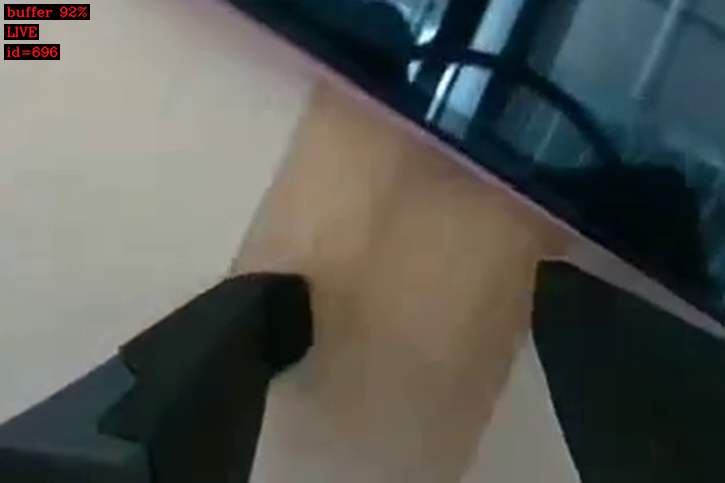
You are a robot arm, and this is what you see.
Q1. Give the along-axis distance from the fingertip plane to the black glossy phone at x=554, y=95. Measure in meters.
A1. Depth-wise, along the approach, the black glossy phone at x=554, y=95 lies in front of the fingers by 0.010 m.

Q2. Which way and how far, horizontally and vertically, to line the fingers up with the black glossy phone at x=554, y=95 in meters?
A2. Centering the claw on the black glossy phone at x=554, y=95 means moving it 0.023 m right and 0.028 m up.

